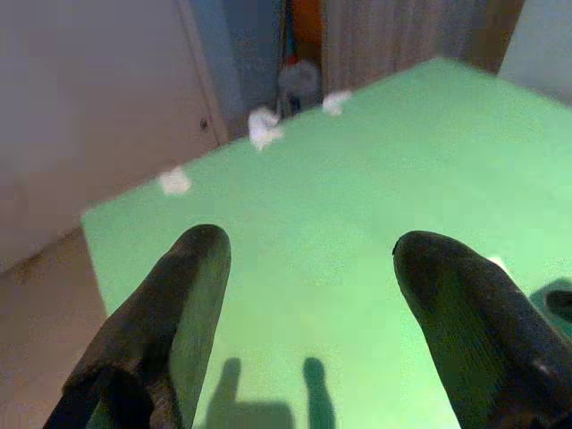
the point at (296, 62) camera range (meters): 1.123
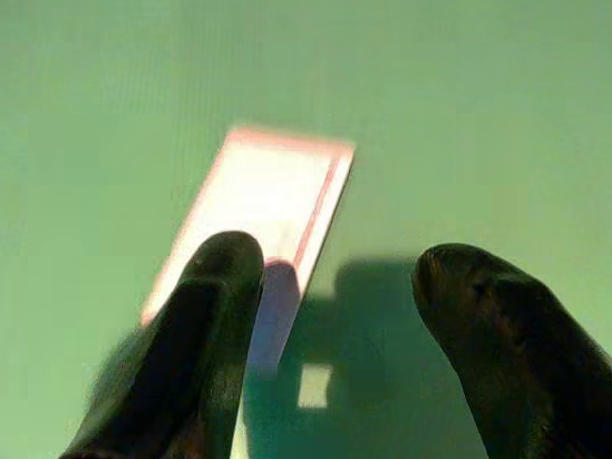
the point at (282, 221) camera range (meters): 0.161
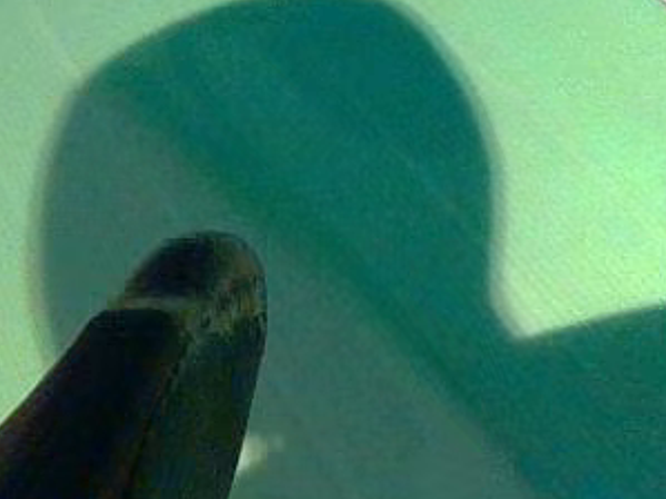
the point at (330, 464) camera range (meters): 0.261
